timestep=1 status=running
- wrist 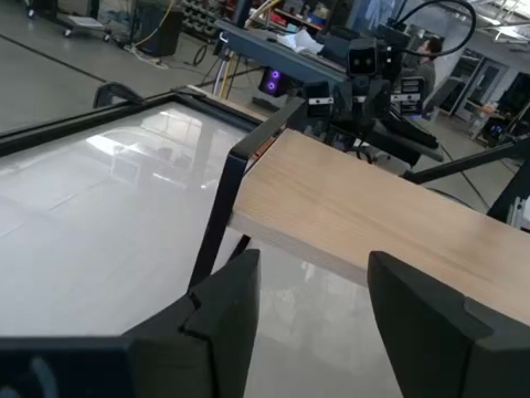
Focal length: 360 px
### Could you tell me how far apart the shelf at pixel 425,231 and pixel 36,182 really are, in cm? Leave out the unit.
40.4

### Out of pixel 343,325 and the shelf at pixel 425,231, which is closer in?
shelf at pixel 425,231

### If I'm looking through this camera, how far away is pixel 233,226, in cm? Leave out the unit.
20.9

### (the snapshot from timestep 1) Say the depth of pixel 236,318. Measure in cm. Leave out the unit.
7.5

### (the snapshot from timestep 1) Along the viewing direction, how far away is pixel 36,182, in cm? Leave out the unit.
40.5

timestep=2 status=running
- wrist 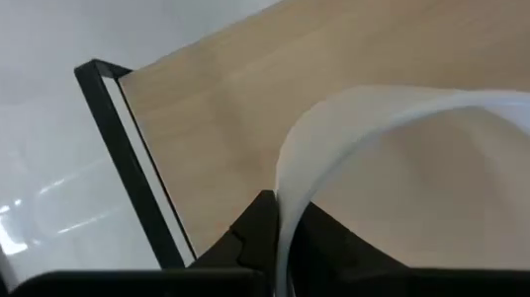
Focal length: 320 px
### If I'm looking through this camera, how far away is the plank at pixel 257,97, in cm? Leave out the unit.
16.5

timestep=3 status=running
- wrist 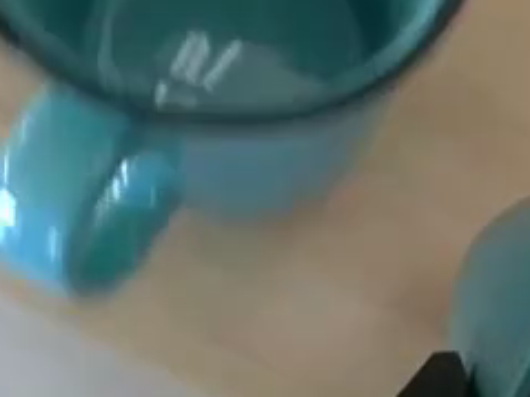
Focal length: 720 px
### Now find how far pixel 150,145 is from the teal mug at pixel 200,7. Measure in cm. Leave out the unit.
10.4

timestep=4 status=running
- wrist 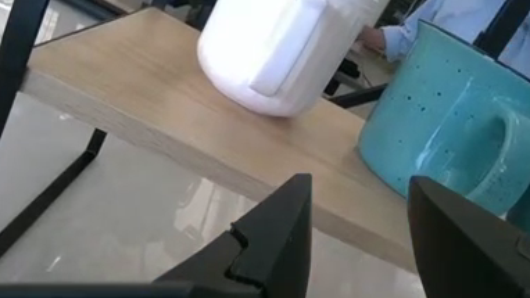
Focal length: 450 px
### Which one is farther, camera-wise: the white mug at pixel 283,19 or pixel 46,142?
pixel 46,142

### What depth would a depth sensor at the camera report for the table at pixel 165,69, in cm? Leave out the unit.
26.4

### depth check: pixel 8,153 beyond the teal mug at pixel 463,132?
yes

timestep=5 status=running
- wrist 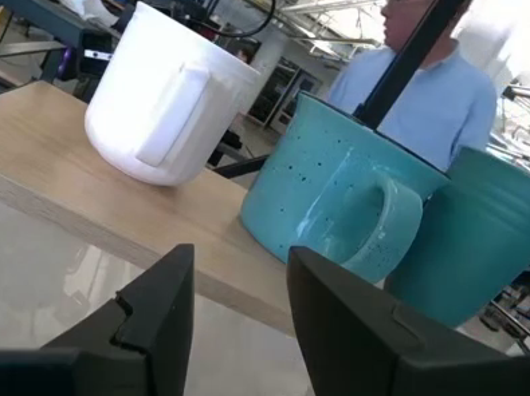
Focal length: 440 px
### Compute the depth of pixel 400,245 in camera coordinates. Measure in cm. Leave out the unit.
24.0

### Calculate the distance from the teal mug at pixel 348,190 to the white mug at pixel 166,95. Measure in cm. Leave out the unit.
11.6

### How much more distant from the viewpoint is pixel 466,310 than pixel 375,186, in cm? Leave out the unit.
4.4

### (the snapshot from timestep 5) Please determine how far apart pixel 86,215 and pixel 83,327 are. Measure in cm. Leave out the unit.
14.0

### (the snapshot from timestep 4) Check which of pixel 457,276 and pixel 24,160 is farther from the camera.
pixel 24,160

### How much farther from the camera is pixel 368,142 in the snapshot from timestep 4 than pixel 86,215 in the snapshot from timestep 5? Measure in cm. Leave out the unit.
10.8

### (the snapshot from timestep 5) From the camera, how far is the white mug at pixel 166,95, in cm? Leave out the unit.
22.6

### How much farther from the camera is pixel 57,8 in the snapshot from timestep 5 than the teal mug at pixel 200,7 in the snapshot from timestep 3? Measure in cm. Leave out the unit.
70.6

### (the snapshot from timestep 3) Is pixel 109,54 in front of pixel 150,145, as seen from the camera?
no

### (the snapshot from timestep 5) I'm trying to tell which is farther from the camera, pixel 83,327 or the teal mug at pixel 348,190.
teal mug at pixel 348,190

